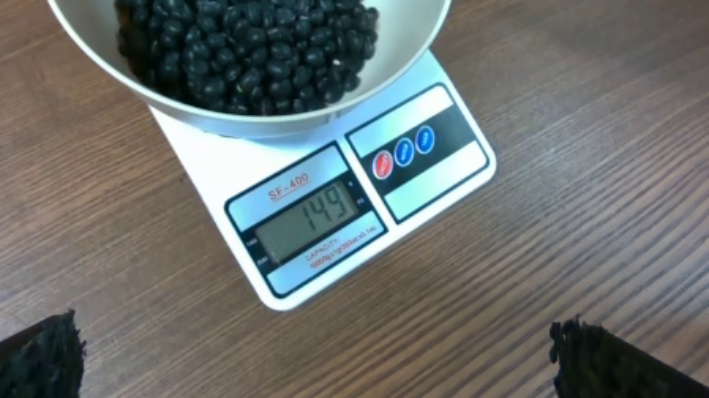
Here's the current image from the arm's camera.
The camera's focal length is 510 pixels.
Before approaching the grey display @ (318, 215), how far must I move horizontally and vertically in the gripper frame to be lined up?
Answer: left 0.7 centimetres / down 6.7 centimetres
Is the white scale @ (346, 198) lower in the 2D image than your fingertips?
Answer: no
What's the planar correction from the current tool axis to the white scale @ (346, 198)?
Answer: right 0.8 centimetres / down 6.2 centimetres
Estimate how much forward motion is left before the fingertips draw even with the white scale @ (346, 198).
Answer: 16.3 centimetres
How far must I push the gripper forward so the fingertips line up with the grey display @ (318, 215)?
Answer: 15.6 centimetres
